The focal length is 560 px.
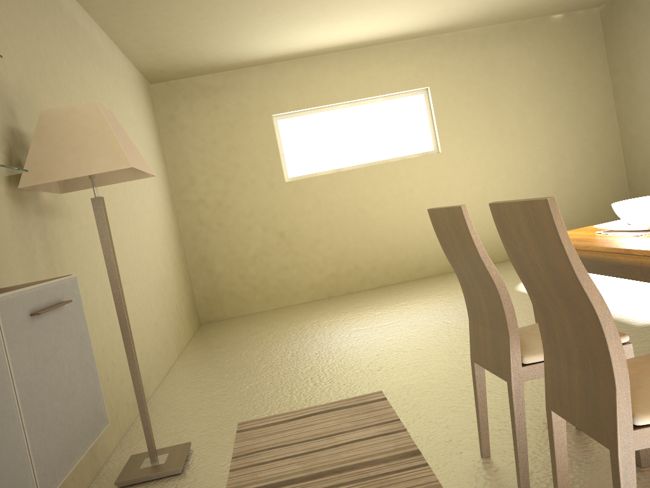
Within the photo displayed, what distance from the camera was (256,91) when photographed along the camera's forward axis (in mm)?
6938

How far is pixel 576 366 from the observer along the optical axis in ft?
4.87

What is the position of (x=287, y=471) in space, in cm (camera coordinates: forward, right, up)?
(246, -17, -99)

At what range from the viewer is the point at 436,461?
7.52 feet

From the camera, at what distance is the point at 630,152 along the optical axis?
7249 mm

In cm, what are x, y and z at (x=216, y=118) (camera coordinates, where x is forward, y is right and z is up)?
(691, -133, 154)

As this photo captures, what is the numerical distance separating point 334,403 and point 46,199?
190 cm

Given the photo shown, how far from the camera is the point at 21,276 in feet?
8.06

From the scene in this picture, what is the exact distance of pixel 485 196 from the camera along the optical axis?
7259mm

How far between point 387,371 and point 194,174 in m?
4.20

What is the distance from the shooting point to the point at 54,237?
2911 mm

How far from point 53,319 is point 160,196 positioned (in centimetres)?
440

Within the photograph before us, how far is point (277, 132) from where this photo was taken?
23.2ft

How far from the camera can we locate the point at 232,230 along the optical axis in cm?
697

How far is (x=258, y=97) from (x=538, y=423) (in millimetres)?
5467

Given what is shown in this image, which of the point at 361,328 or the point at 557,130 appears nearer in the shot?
the point at 361,328

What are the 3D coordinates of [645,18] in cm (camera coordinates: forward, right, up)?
(651, 371, 260)

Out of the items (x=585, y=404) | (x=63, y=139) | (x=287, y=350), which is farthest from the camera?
(x=287, y=350)

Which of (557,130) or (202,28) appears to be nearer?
(202,28)

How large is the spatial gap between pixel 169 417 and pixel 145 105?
3822mm

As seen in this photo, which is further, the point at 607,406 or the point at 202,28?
the point at 202,28

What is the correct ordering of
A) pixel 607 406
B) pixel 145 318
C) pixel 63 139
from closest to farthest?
pixel 607 406 < pixel 63 139 < pixel 145 318

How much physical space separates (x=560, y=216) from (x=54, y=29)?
3.47 m
